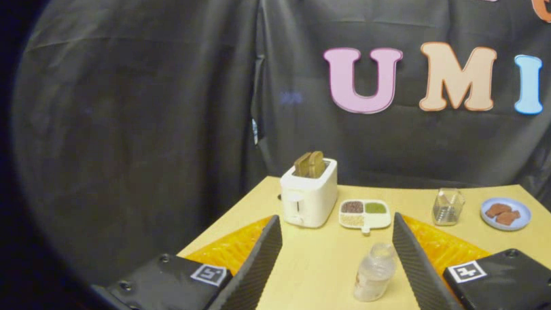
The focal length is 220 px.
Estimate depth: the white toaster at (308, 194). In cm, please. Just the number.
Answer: 54.6
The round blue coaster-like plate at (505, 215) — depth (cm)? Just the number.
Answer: 38.6
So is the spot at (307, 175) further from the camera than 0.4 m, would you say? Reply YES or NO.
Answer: YES
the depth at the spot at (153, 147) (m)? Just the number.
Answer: 0.680
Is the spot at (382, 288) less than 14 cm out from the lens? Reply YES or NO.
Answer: NO
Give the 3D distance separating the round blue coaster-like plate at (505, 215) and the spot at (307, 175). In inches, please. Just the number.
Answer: 25.9
